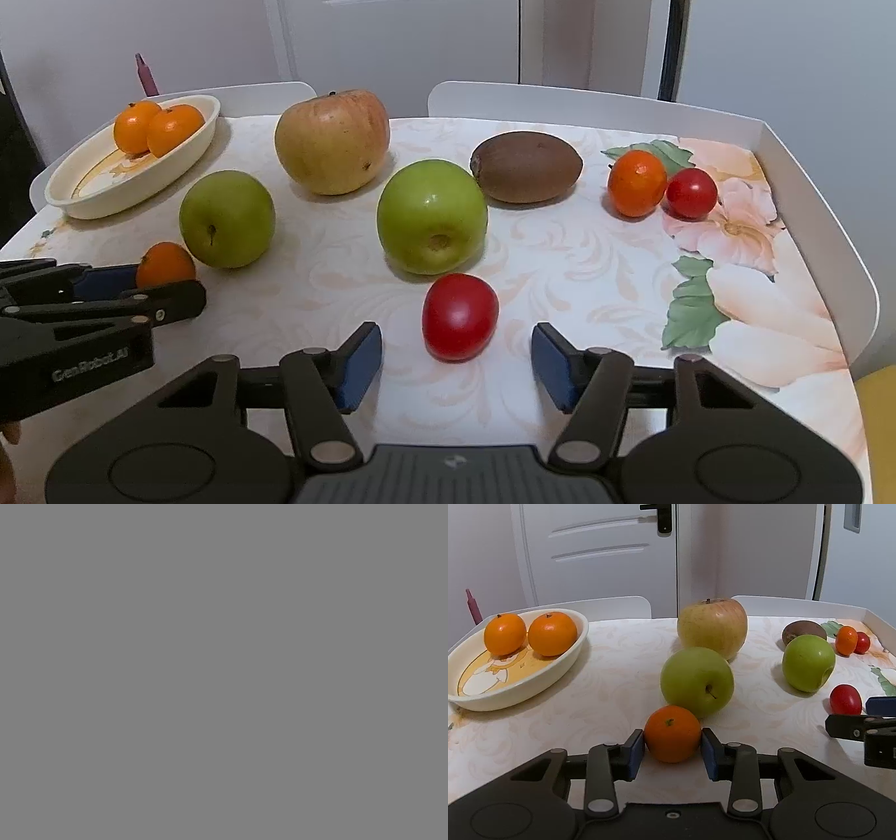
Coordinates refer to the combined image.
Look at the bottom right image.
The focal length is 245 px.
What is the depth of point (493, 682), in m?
0.220
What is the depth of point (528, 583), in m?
1.063
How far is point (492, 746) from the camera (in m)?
0.161
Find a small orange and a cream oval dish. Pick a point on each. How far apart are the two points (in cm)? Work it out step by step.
Small orange: at (672, 734), depth ≈ 13.7 cm
Cream oval dish: at (496, 707), depth ≈ 17.6 cm
Offset in the image plane ≈ 15.8 cm
Depth offset = 17.6 - 13.7 = 3.9 cm
Total distance = √(offset in the image plane² + depth offset²) = √(15.8² + 3.9²) = 16.3 cm
